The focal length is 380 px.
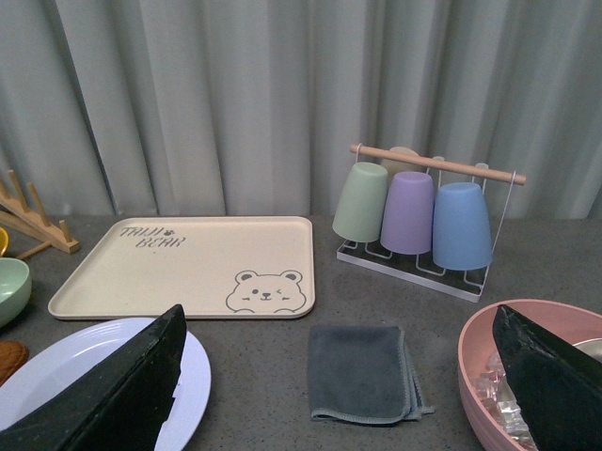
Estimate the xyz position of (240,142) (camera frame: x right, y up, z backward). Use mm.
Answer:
(-115, 165, -704)

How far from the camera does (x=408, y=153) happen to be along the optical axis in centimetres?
62.8

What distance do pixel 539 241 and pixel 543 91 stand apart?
0.889 ft

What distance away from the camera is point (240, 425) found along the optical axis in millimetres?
383

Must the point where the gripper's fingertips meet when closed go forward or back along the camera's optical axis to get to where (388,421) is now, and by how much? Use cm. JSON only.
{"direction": "forward", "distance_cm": 27.6}

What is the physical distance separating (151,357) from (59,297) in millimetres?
583

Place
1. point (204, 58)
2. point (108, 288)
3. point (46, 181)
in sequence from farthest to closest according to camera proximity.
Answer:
point (46, 181), point (204, 58), point (108, 288)

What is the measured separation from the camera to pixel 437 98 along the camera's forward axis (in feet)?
2.317

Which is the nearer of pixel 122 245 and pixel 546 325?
pixel 546 325

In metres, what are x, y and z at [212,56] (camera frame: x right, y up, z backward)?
(-0.153, 0.297, -0.638)

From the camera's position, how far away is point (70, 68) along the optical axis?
0.651m

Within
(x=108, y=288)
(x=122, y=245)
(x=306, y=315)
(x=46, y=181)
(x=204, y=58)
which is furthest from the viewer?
(x=46, y=181)

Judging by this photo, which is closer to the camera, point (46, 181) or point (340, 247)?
point (340, 247)

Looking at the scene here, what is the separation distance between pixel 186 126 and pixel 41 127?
10.67 inches

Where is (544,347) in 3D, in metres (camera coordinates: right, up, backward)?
(0.054, -0.026, -0.082)

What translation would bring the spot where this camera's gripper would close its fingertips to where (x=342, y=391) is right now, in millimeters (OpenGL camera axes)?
(38, -155, -309)

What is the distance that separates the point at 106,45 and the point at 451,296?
0.679 metres

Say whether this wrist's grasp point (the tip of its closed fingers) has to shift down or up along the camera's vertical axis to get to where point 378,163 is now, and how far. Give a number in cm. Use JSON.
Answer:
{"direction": "up", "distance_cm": 13.3}

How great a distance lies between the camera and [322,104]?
0.692 metres

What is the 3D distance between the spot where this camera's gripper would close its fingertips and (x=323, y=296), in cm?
46.7

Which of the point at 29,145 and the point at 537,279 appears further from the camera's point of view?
the point at 29,145

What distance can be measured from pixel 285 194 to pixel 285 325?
0.320 m

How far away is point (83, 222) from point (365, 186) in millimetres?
586

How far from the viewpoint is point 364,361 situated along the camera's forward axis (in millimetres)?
444

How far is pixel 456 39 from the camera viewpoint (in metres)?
0.653

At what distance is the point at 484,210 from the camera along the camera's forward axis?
0.504 meters

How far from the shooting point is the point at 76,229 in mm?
740
